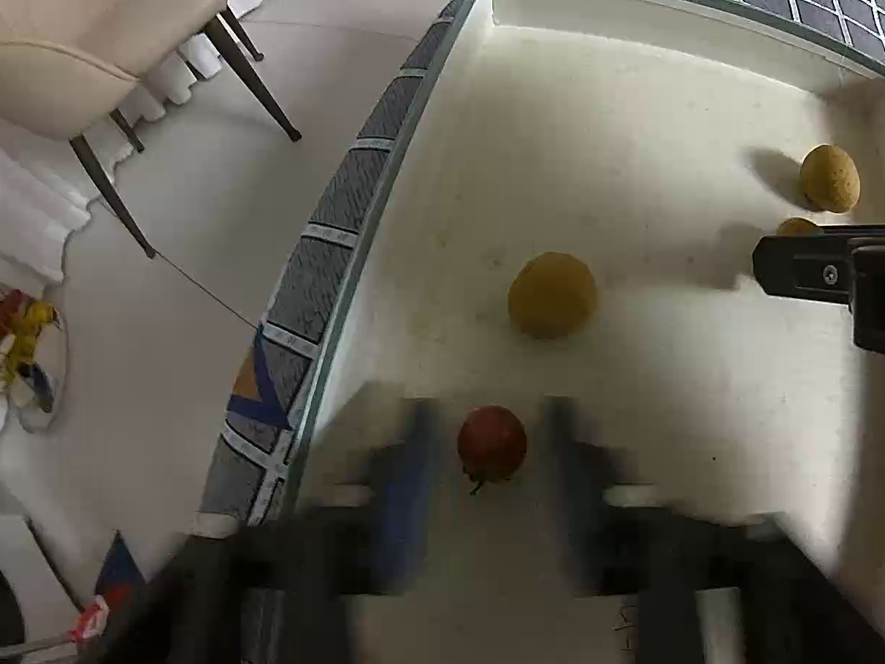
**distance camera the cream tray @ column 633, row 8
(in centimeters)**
16.5 cm.

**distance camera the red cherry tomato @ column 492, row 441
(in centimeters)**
11.3 cm.

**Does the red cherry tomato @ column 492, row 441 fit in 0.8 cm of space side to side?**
No.

